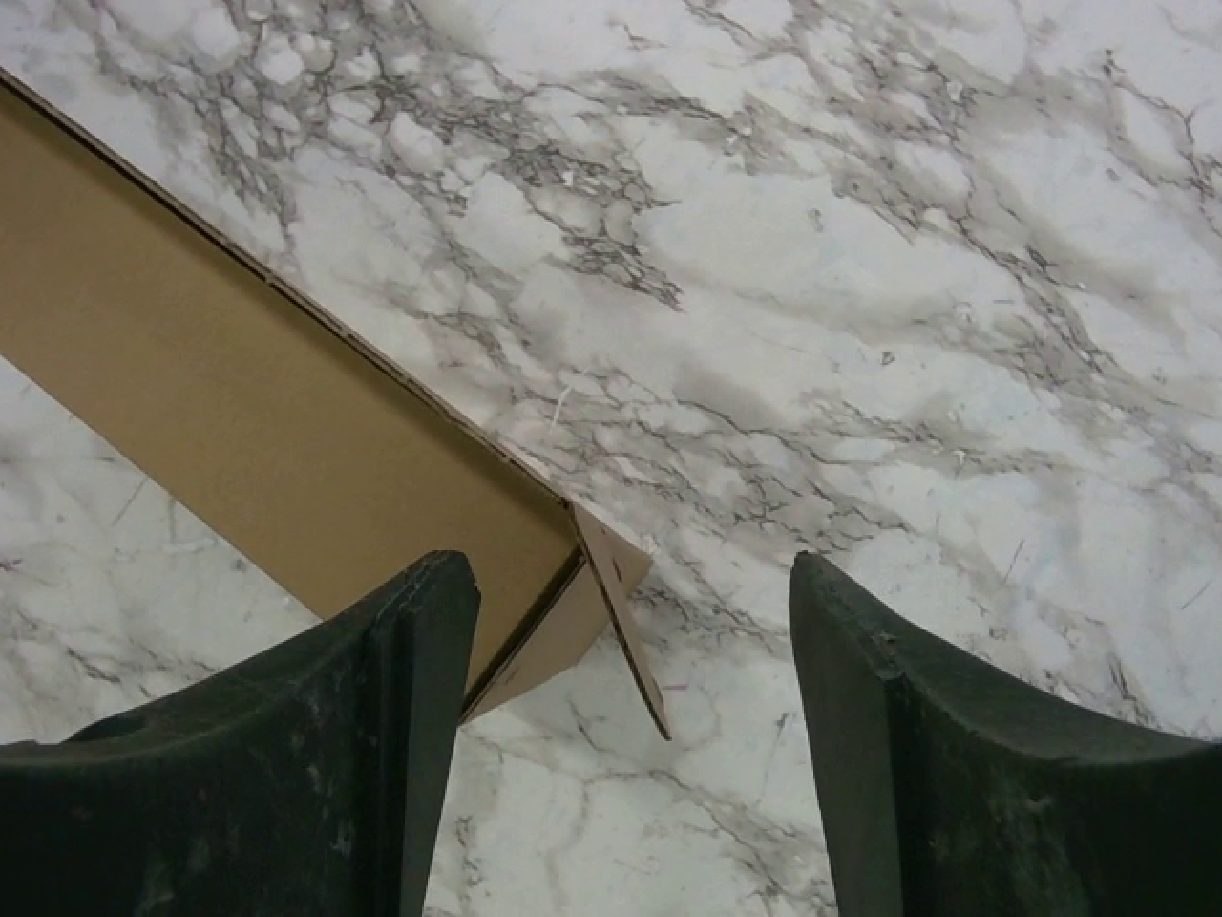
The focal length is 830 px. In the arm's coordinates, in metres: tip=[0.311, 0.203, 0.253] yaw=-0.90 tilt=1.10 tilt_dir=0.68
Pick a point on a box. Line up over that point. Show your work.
Box: at (291, 434)
Going straight down, the gripper lands at: (666, 619)
Gap right in the image ≈ -0.092 m
Gap up in the image ≈ 0.041 m
Image right, in the arm's axes = (cos(yaw), sin(yaw)) = (cos(-0.90), sin(-0.90)) = (0.622, -0.783)
Image up, in the arm's axes = (-sin(yaw), cos(yaw)) = (0.783, 0.622)
Move = gap right × image right + gap up × image up = -0.092 × (0.622, -0.783) + 0.041 × (0.783, 0.622) = (-0.025, 0.098) m
Target = tip + move = (0.311, 0.203) + (-0.025, 0.098) = (0.286, 0.301) m
Length of the move = √((-0.025)² + 0.098²) = 0.101 m
Lined up before the move (within 0.02 m)? 0.101 ≥ 0.02, so no
